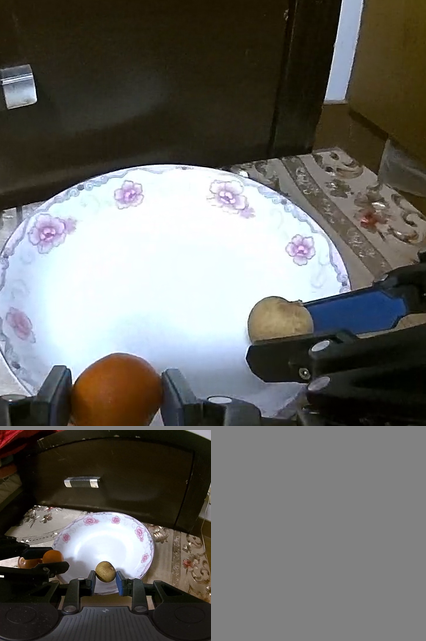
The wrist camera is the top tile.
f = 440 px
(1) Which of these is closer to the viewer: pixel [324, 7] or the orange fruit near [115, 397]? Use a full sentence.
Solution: For pixel [324, 7] versus the orange fruit near [115, 397], closer to the camera is the orange fruit near [115, 397].
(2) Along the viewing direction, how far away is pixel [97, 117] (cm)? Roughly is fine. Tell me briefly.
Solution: The range from the camera to pixel [97, 117] is 27 cm.
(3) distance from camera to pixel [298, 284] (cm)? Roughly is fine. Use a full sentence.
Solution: From the viewpoint of this photo, pixel [298, 284] is 24 cm away.
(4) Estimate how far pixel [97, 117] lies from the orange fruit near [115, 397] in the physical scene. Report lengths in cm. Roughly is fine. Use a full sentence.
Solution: The distance of the orange fruit near [115, 397] from pixel [97, 117] is about 19 cm.
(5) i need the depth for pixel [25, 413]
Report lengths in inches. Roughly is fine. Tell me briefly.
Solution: Pixel [25, 413] lies at roughly 4 in from the camera.
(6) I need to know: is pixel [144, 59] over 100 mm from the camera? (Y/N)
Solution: Y
